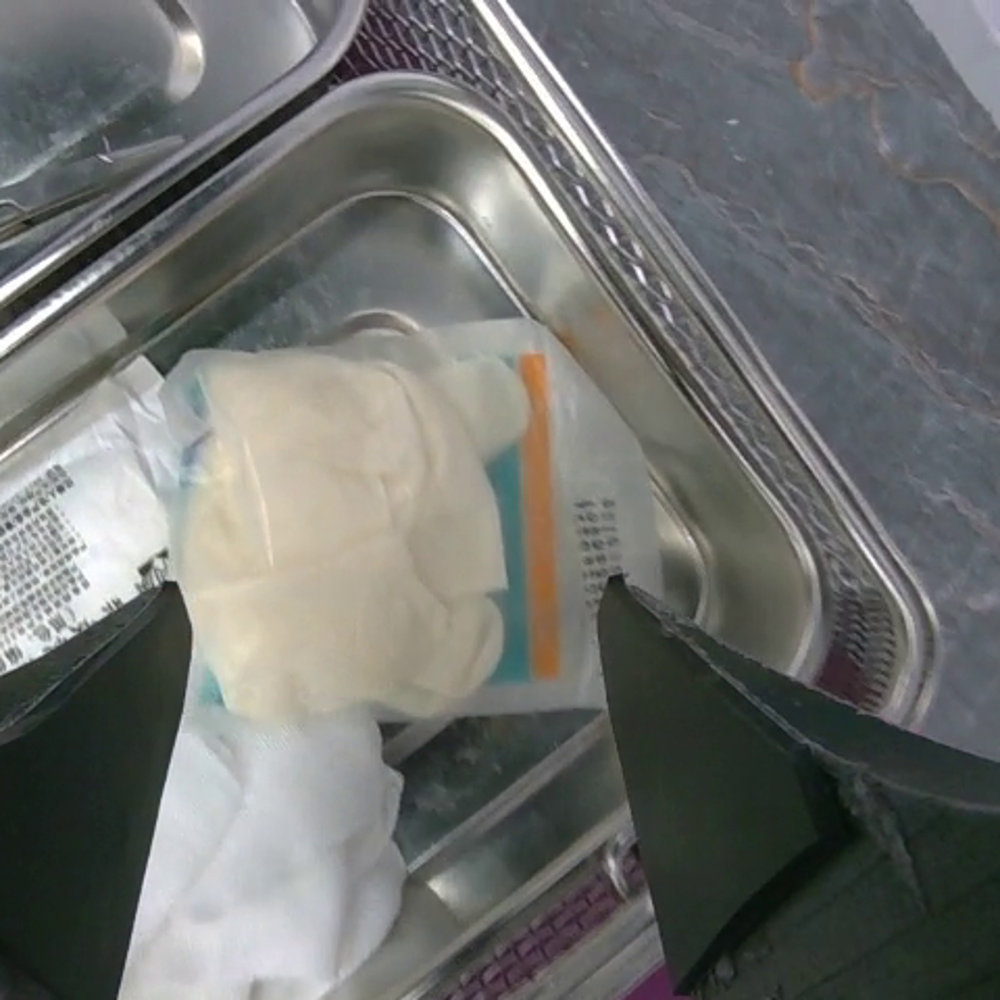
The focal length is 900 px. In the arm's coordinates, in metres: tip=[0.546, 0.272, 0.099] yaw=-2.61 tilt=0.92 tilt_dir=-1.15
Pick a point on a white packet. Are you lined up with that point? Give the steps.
White packet: at (34, 551)
Spot straight below the gripper: (364, 584)
Offset right in the picture ≈ -0.077 m
Offset up in the picture ≈ 0.007 m
Picture right, in the arm's axes = (cos(yaw), sin(yaw)) = (cos(-2.61), sin(-2.61)) = (-0.862, -0.507)
Picture up, in the arm's axes = (-sin(yaw), cos(yaw)) = (0.507, -0.862)
Move = offset right × picture right + offset up × picture up = -0.077 × (-0.862, -0.507) + 0.007 × (0.507, -0.862) = (0.070, 0.033) m
New position = tip + move = (0.546, 0.272) + (0.070, 0.033) = (0.616, 0.305) m
Distance to move = √(0.070² + 0.033²) = 0.077 m
Lined up (within 0.02 m)? 0.077 ≥ 0.02, so no
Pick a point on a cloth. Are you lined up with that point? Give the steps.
Cloth: at (273, 880)
Spot straight below the gripper: (364, 584)
Offset right in the picture ≈ -0.021 m
Offset up in the picture ≈ -0.067 m
Picture right, in the arm's axes = (cos(yaw), sin(yaw)) = (cos(-2.61), sin(-2.61)) = (-0.862, -0.507)
Picture up, in the arm's axes = (-sin(yaw), cos(yaw)) = (0.507, -0.862)
Move = offset right × picture right + offset up × picture up = -0.021 × (-0.862, -0.507) + (-0.067) × (0.507, -0.862) = (-0.016, 0.068) m
New position = tip + move = (0.546, 0.272) + (-0.016, 0.068) = (0.530, 0.340) m
Distance to move = √((-0.016)² + 0.068²) = 0.070 m
Lined up (within 0.02 m)? 0.070 ≥ 0.02, so no
